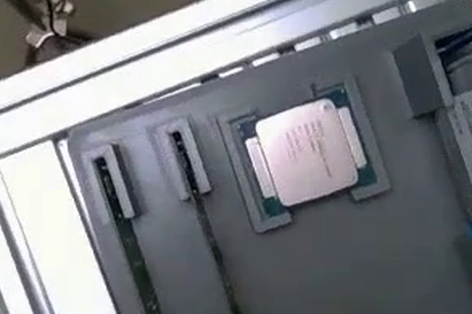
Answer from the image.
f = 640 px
Q1. At what distance from the camera does the square silver processor near column 303, row 140 appear?
A. 28.7 cm
B. 59.7 cm
C. 6.6 cm
D. 13.8 cm
A1. A. 28.7 cm

Q2. the square silver processor near column 303, row 140, width
A. 3.9 cm
B. 6.1 cm
A2. A. 3.9 cm

